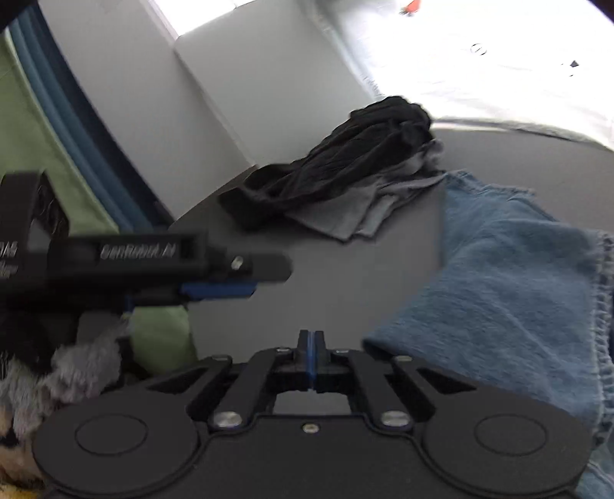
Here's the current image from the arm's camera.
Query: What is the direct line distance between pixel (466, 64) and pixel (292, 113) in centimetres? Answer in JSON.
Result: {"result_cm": 46.8}
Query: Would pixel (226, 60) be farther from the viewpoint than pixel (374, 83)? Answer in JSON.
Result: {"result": false}
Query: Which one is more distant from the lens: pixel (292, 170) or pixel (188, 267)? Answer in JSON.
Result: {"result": "pixel (292, 170)"}
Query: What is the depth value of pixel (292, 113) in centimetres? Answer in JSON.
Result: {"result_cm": 69.6}
